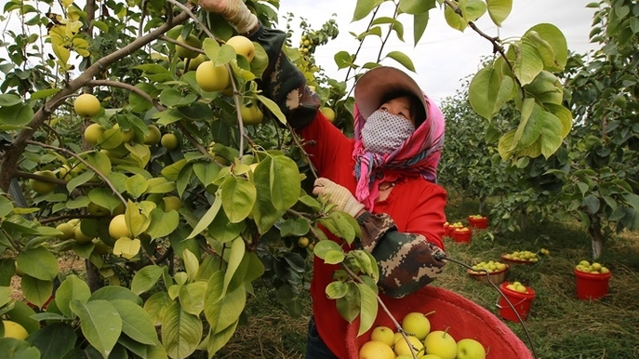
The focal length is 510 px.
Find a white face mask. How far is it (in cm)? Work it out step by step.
Location: (385, 132)
Edges: (361, 139), (413, 125)
Size in the image = sqrt((413 - 361)**2 + (139 - 125)**2) = 54 px
Real size ~ 12.6 cm
Distance = focal length * real size / size in the image = 510 * 12.6 / 54 = 119.0 cm
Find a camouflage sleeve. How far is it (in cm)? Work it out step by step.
Location: (286, 80)
Edges: (259, 26), (306, 125)
Size in the image = sqrt((306 - 259)**2 + (125 - 26)**2) = 110 px
Real size ~ 24.2 cm
Distance = focal length * real size / size in the image = 510 * 24.2 / 110 = 112.2 cm
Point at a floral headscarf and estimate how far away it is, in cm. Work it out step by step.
Location: (399, 159)
Edges: (355, 192), (444, 127)
Size in the image = sqrt((444 - 355)**2 + (192 - 127)**2) = 110 px
Real size ~ 25.8 cm
Distance = focal length * real size / size in the image = 510 * 25.8 / 110 = 119.6 cm
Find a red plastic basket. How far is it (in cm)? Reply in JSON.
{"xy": [497, 357], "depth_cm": 105.7}
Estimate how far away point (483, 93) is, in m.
0.84
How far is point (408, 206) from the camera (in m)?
1.20
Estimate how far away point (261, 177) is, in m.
0.75
